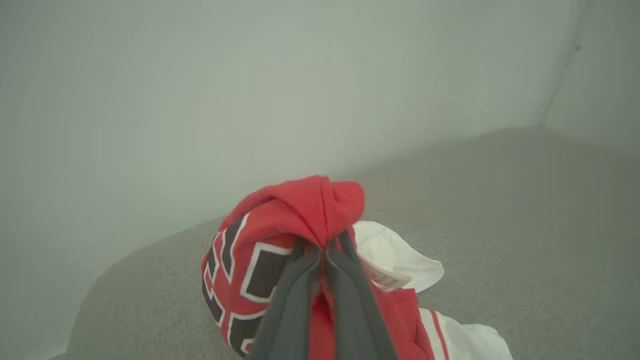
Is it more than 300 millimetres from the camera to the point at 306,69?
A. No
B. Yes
B
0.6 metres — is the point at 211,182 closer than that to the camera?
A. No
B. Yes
B
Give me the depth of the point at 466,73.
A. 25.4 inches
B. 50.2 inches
A
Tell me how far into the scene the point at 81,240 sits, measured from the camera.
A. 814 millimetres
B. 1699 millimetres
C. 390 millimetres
C
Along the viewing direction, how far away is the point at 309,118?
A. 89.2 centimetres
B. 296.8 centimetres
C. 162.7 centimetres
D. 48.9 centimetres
D
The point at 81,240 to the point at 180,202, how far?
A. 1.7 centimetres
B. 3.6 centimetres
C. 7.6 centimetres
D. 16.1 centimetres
D
